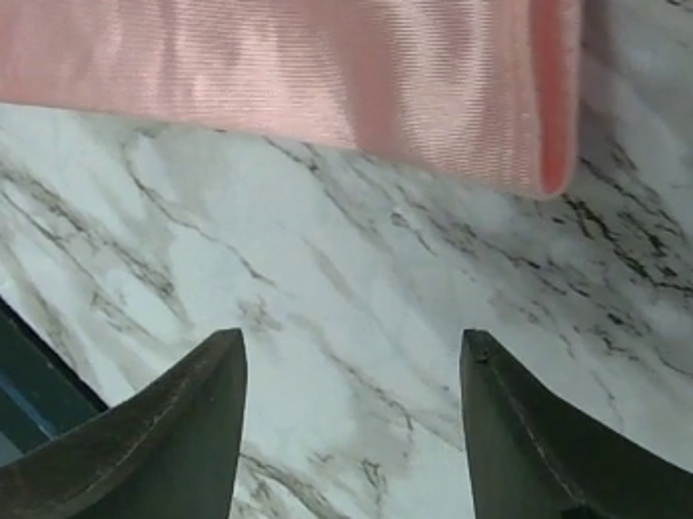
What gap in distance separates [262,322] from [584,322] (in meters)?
0.104

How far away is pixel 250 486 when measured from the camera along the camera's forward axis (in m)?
0.304

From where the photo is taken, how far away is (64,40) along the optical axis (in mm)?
199

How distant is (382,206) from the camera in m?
0.177

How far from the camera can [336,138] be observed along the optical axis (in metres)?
0.163

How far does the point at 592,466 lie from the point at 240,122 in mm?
119

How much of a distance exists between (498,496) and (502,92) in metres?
0.068

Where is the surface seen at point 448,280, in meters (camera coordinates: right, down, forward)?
(0.023, 0.005, 0.177)

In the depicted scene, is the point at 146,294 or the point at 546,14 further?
the point at 146,294

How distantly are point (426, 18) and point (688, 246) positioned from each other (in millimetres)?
62

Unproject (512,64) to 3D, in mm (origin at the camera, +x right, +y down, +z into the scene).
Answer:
(28, -33, 131)

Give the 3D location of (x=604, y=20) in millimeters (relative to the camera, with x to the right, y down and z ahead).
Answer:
(41, -38, 123)

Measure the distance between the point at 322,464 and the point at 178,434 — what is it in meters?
0.164

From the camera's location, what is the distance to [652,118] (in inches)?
5.03

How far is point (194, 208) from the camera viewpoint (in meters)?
0.222

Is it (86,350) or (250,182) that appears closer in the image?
(250,182)

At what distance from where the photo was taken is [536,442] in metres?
0.090

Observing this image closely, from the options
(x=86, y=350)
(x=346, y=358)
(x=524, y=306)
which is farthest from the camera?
(x=86, y=350)

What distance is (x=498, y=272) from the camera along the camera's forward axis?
16.7 cm

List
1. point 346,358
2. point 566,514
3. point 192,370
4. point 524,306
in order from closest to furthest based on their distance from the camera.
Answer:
1. point 566,514
2. point 192,370
3. point 524,306
4. point 346,358

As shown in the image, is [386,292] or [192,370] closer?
[192,370]

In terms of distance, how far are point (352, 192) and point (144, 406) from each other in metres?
0.087

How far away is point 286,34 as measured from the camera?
0.157 metres
